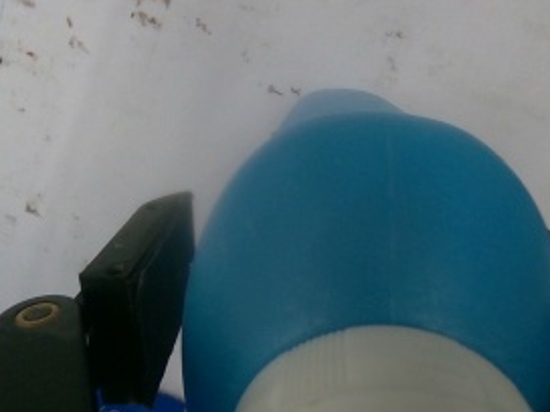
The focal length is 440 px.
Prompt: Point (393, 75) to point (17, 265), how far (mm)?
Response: 221

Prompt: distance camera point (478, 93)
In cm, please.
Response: 19.8

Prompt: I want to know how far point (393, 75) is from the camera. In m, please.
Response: 0.200

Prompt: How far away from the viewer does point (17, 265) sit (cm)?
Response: 24.3

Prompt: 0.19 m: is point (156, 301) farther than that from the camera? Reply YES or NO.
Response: NO

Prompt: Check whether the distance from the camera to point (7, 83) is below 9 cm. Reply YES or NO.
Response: NO

